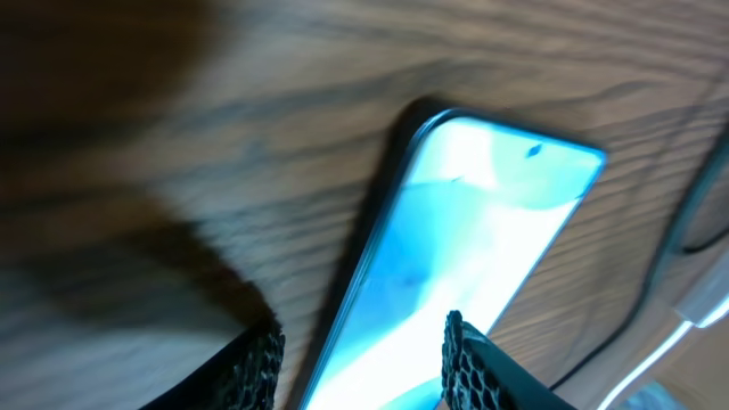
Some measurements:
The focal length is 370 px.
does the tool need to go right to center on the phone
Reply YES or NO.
YES.
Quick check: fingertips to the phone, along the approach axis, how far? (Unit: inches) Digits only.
0.5
